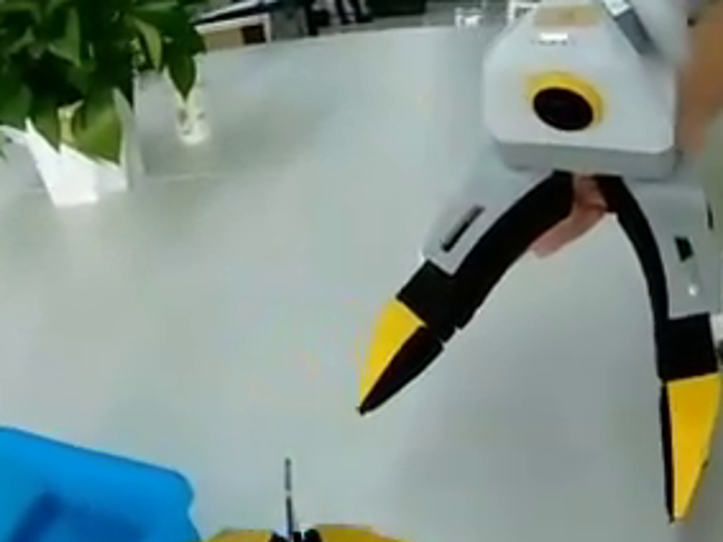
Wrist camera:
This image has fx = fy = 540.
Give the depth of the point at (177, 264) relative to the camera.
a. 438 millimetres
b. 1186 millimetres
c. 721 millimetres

a

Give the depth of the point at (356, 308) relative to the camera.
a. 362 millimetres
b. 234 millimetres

a

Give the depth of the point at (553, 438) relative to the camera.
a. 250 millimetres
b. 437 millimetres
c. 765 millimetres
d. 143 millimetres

a

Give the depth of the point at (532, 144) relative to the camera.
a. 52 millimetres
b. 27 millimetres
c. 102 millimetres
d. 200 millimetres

d

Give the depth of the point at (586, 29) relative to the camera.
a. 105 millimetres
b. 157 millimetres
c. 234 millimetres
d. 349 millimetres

b

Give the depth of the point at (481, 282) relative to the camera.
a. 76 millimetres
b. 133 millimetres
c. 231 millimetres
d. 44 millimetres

c

